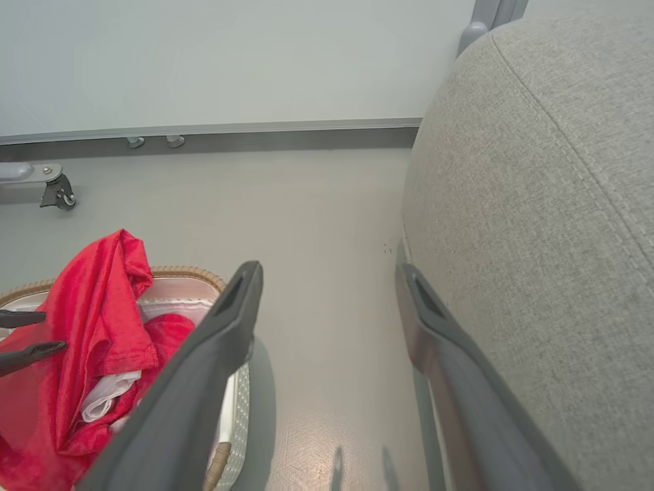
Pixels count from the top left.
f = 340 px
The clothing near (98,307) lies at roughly 0.304 meters from the camera.
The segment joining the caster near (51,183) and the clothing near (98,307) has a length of 0.431 meters.
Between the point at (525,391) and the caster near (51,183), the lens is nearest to the point at (525,391).
